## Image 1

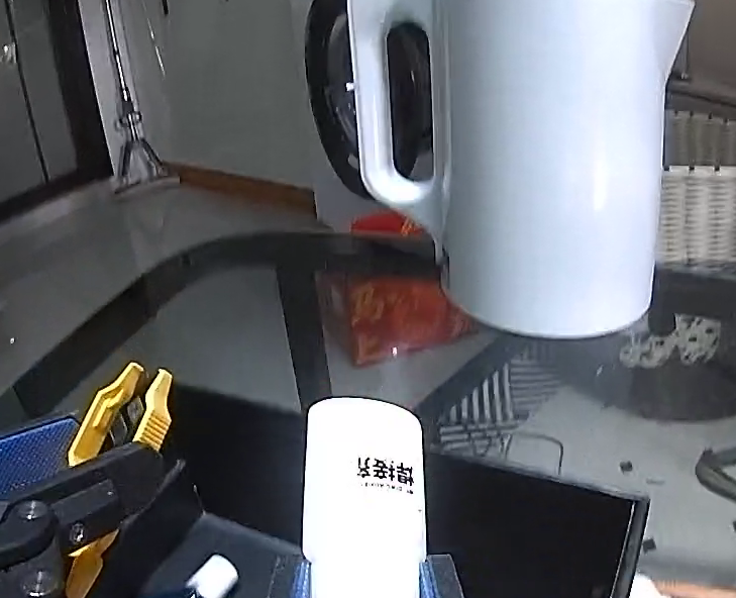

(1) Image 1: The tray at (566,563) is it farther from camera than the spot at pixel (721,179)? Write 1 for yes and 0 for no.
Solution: 0
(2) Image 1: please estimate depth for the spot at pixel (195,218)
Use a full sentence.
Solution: Along the camera's viewing axis, the spot at pixel (195,218) is 1996 mm out.
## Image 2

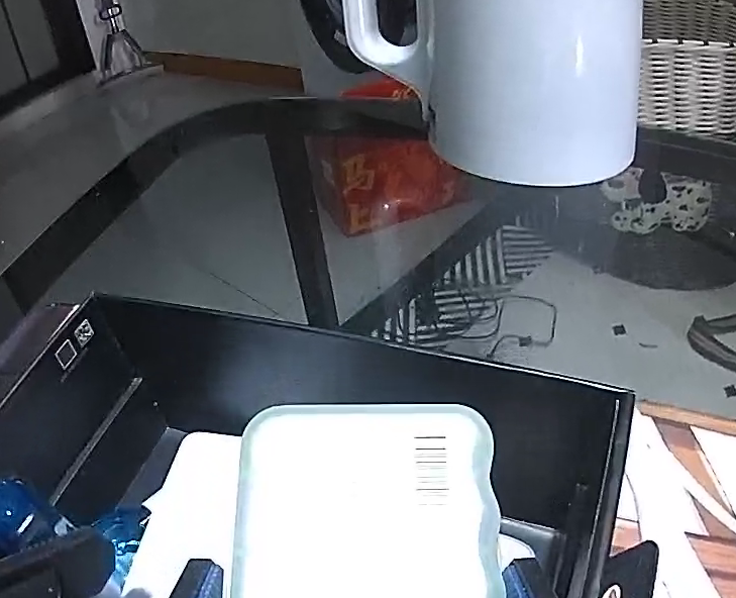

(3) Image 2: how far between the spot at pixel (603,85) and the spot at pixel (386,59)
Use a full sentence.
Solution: A straight line from the spot at pixel (603,85) to the spot at pixel (386,59) would be 149 mm long.
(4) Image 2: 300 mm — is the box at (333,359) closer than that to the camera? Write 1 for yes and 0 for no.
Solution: 1
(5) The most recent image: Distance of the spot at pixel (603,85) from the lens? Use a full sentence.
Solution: The photo places the spot at pixel (603,85) at a depth of 342 mm.
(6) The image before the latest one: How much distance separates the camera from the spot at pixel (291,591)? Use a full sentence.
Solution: Along the camera's viewing axis, the spot at pixel (291,591) is 97 mm out.
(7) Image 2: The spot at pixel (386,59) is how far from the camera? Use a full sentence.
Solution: The estimated depth of the spot at pixel (386,59) from the camera is 413 mm.
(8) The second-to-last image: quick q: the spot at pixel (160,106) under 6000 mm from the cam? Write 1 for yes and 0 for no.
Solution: 1
